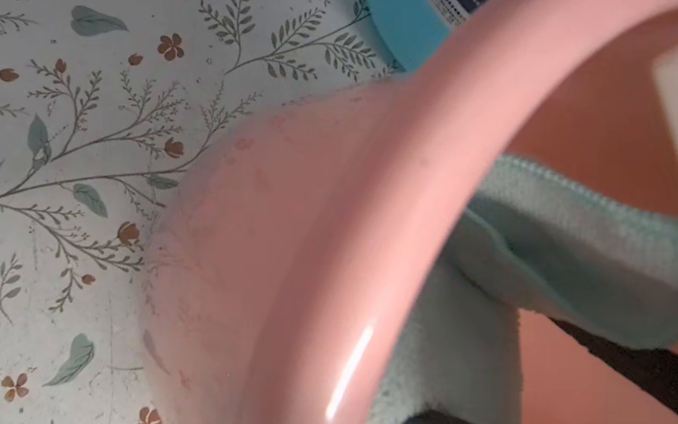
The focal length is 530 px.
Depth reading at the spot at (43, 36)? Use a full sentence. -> From where the picture was taken, the spot at (43, 36) is about 279 mm away.
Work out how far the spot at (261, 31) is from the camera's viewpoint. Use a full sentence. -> The spot at (261, 31) has a depth from the camera of 337 mm.
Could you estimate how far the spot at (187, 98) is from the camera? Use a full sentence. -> The camera's distance to the spot at (187, 98) comes out to 308 mm.
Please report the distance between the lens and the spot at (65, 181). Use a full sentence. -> Along the camera's viewing axis, the spot at (65, 181) is 271 mm out.
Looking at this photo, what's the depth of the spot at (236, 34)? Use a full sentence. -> Looking through the camera, the spot at (236, 34) is about 330 mm away.
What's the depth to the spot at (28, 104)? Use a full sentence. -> The z-distance from the camera to the spot at (28, 104) is 269 mm.
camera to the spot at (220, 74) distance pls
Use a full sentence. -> Along the camera's viewing axis, the spot at (220, 74) is 320 mm out.
